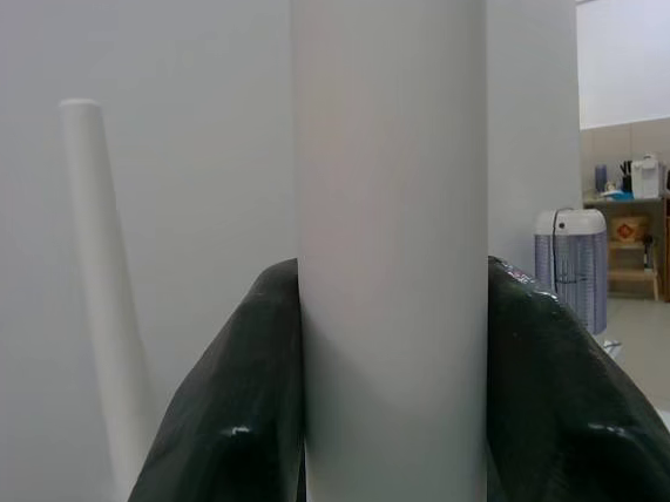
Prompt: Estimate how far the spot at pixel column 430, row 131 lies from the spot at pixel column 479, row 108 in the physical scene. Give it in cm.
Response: Roughly 1.1 centimeters

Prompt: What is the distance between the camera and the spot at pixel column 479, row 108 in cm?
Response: Roughly 7.1 centimeters

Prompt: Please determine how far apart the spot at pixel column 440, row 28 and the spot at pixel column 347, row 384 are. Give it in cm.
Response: Roughly 5.4 centimeters

